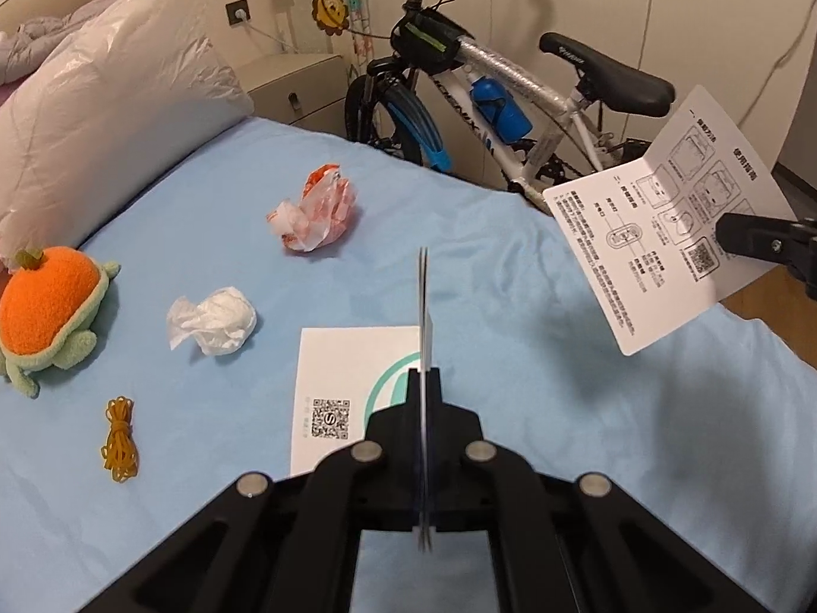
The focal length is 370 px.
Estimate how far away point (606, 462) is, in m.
0.199
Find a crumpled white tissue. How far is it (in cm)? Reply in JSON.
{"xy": [214, 320], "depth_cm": 25.0}
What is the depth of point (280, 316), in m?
0.289
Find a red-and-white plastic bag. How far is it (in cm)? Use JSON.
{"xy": [318, 216], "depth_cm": 30.8}
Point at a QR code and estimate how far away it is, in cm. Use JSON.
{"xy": [331, 418], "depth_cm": 15.3}
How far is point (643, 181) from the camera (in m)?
0.161
